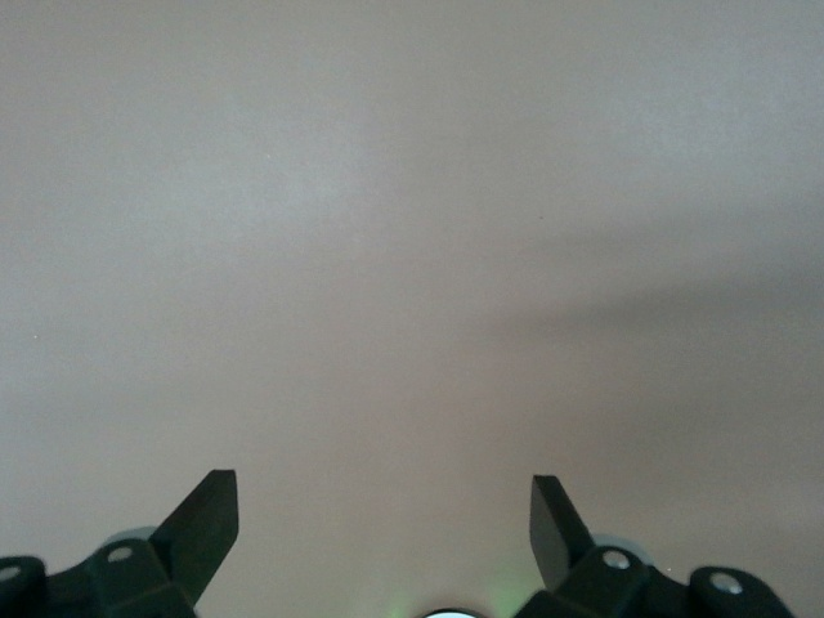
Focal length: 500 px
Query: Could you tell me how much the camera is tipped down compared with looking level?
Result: 78°
